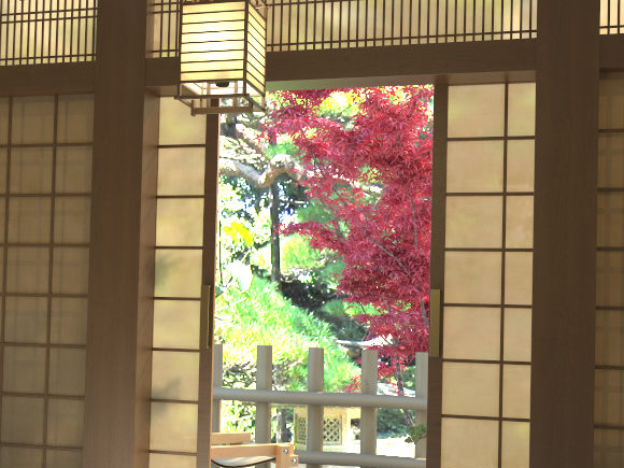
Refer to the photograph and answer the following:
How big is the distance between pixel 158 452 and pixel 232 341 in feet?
19.5

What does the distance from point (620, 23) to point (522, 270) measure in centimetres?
112

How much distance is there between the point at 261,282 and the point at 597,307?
673cm

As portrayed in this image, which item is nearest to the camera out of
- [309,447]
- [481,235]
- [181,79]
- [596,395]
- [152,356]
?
[181,79]

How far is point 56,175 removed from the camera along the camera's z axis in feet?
15.4

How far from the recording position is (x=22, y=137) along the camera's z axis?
477cm

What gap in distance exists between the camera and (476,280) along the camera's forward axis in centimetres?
432

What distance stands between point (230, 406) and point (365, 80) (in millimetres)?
6707

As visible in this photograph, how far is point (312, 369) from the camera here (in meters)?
7.05

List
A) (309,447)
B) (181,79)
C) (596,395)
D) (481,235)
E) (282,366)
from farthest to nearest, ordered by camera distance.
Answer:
(282,366) → (309,447) → (481,235) → (596,395) → (181,79)

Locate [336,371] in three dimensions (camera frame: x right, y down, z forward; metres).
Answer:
(0.27, 1.52, 10.51)

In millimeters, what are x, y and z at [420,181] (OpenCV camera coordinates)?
(786, -382, 7063)

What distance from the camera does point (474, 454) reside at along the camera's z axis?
4.25 meters

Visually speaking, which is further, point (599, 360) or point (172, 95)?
point (172, 95)

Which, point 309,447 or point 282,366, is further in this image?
point 282,366

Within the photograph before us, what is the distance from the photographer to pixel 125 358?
444 centimetres

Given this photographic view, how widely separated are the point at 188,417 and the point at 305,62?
1.77 m

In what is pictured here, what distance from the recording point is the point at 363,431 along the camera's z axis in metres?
6.93

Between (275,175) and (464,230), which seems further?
(275,175)

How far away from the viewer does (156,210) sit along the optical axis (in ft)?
15.4

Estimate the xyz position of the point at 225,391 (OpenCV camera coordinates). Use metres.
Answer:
(-0.65, 1.18, 7.09)

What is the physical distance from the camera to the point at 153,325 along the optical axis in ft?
15.2

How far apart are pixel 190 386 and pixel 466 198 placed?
5.17 ft
